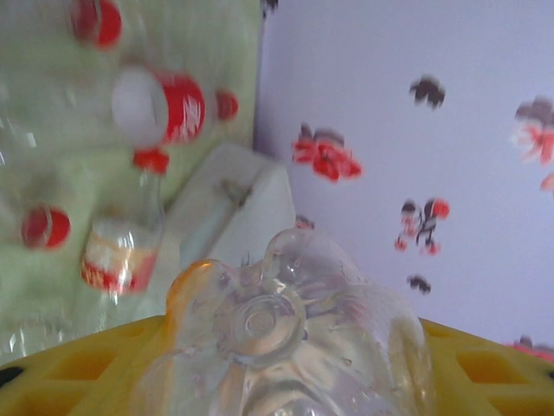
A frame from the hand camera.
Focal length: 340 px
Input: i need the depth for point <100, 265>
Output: Point <100, 265> sits 28.7 centimeters from the camera.
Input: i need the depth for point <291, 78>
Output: Point <291, 78> sits 48.7 centimeters from the camera.
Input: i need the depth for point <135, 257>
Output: Point <135, 257> sits 29.3 centimeters from the camera.
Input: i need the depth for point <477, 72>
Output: Point <477, 72> sits 37.9 centimeters from the camera.
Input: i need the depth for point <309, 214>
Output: Point <309, 214> sits 62.0 centimeters from the camera.
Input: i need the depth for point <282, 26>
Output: Point <282, 26> sits 45.0 centimeters from the camera.
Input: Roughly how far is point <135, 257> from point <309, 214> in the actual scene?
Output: The distance of point <135, 257> from point <309, 214> is about 37.5 centimeters.
